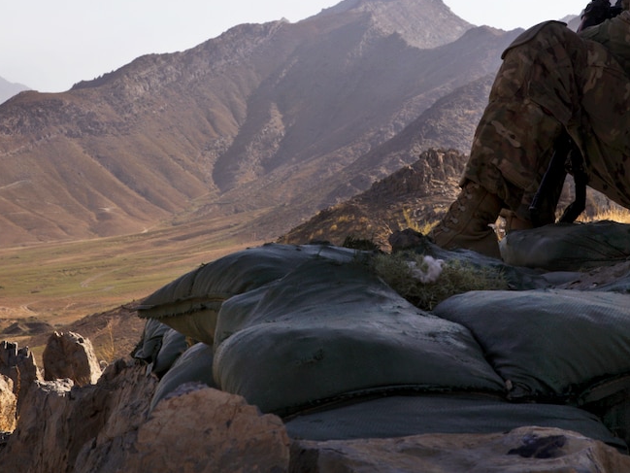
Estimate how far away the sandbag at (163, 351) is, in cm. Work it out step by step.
Edge pixels: (143, 325), (183, 353)
Real size ~ 16.2 cm
Size in pixels = sqrt((183 - 143)**2 + (353 - 325)**2) = 49 px
Focal length ~ 910 px
Depth = focal length * real size / size in pixels = 910 * 16.2 / 49 = 300.9 cm
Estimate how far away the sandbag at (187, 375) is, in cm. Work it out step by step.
Edge pixels: (151, 404), (216, 382)
Real size ~ 17.3 cm
Size in pixels = sqrt((216 - 151)**2 + (404 - 382)**2) = 69 px
Depth = focal length * real size / size in pixels = 910 * 17.3 / 69 = 228.2 cm
